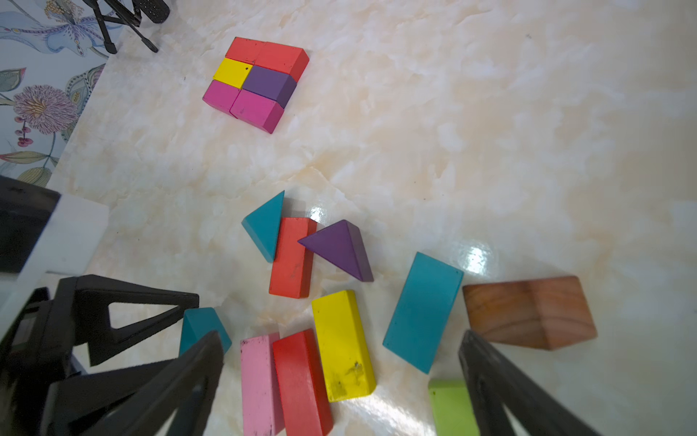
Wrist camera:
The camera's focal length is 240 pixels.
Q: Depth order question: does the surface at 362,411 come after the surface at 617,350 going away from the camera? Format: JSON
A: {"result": true}
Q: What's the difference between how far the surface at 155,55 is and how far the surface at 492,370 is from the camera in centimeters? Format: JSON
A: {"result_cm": 34.8}
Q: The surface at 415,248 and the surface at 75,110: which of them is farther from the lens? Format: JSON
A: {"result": "surface at 75,110"}
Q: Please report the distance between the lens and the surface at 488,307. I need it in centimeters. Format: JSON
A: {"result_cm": 14.1}
